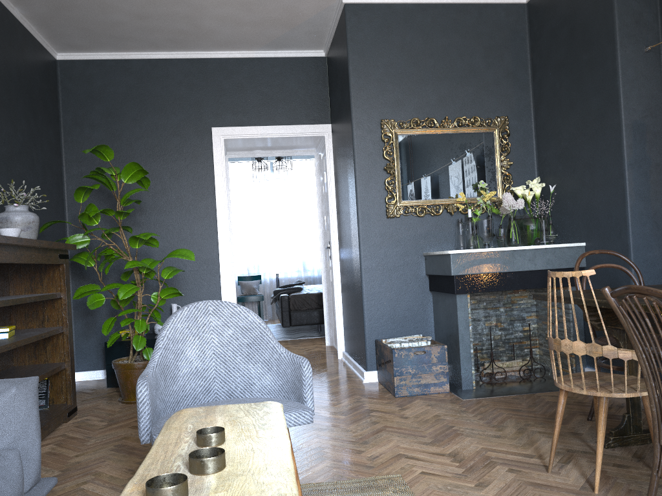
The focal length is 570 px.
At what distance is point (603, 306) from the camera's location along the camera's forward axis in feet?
7.45

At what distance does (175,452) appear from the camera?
1246 mm

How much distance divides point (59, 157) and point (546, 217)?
4221mm

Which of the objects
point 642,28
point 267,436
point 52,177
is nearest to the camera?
point 267,436

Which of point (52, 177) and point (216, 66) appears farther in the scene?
point (216, 66)

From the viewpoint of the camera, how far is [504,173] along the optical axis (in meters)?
4.58

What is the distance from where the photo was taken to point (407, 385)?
3874 millimetres

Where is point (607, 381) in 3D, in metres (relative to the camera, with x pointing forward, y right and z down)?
(2.38, 1.15, 0.52)

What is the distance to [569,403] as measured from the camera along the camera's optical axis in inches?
136

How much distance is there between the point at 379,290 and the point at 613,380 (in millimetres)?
2234

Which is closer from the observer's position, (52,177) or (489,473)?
(489,473)

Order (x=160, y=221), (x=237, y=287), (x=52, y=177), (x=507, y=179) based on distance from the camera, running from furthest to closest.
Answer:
1. (x=237, y=287)
2. (x=160, y=221)
3. (x=52, y=177)
4. (x=507, y=179)

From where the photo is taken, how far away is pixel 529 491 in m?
2.24

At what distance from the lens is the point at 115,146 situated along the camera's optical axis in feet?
17.4

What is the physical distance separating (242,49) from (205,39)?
410 millimetres

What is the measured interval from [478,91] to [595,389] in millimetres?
2976

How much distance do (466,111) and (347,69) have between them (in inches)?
39.5

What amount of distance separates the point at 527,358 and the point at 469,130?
6.12 feet

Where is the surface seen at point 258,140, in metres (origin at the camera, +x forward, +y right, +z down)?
(5.86, -0.74, -1.19)

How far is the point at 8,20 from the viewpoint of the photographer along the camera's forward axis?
4.22m

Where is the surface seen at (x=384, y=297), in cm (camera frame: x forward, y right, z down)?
(447, 42, 31)

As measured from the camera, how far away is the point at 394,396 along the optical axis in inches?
154
